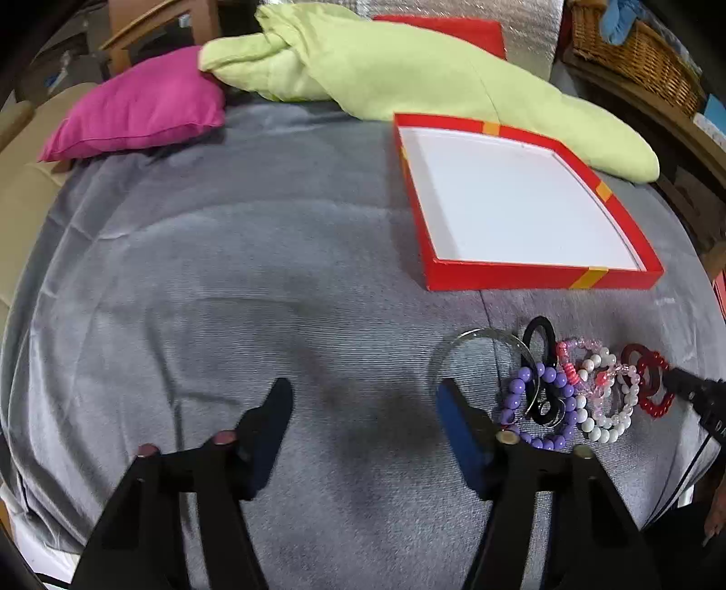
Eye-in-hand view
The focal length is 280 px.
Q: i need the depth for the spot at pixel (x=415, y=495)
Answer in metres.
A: 0.119 metres.
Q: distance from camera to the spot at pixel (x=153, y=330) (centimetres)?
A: 17.2 centimetres.
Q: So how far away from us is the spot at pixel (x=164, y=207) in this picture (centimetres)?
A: 26.4 centimetres.
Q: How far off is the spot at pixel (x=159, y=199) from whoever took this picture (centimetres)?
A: 28.0 centimetres.
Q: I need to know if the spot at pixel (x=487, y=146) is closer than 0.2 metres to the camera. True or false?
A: False.
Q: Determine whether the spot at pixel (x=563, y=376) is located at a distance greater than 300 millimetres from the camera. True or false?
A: False.
